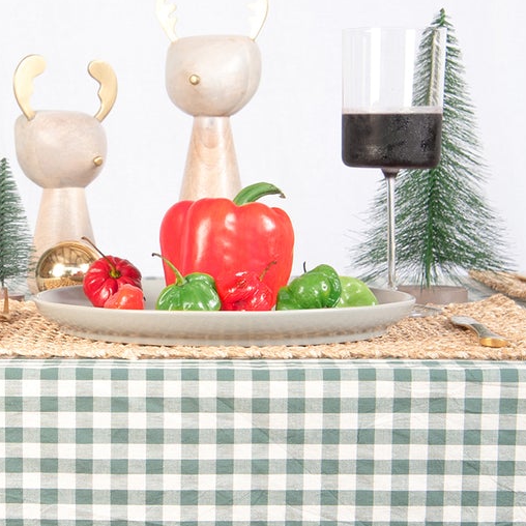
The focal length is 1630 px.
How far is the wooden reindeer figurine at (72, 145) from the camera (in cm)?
162.4
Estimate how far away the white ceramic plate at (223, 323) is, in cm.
128.3
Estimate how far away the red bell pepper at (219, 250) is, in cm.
142.6
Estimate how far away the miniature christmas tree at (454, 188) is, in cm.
170.9
